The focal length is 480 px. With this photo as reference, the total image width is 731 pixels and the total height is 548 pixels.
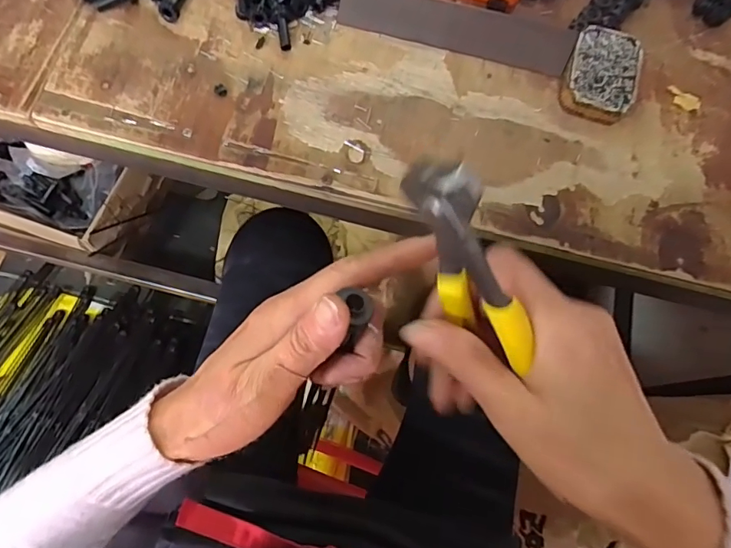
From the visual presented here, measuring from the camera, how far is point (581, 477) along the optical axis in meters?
0.201

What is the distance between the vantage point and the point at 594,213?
1.413ft

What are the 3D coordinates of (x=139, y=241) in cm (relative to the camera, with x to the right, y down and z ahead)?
(-51.7, -7.3, 107.1)

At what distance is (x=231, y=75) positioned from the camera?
16.95 inches

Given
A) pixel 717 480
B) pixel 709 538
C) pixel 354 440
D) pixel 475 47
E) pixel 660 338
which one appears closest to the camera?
pixel 709 538

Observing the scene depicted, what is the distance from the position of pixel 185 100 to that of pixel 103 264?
0.633 m

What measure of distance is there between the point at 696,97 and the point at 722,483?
1.264 ft

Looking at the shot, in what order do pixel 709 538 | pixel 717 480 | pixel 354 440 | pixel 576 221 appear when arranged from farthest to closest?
pixel 354 440 > pixel 576 221 > pixel 717 480 > pixel 709 538

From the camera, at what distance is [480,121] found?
450mm

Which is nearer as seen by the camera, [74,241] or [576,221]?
[576,221]

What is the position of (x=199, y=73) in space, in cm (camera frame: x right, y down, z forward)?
(-14.9, -17.9, 42.8)

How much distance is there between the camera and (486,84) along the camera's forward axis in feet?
1.512

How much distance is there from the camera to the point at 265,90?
1.412 ft

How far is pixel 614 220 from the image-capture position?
0.429 metres

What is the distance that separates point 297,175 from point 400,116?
11.1 cm

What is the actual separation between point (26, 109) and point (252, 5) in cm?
21.6

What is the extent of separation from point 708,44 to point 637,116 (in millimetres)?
119

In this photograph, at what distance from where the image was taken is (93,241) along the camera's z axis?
0.890m

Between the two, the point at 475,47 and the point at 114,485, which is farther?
the point at 475,47

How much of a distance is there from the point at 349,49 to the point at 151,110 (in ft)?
0.617

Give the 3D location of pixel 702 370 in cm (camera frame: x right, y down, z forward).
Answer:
(53.6, 15.6, 80.8)

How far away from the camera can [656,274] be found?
0.420 meters

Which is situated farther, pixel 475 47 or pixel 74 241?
pixel 74 241
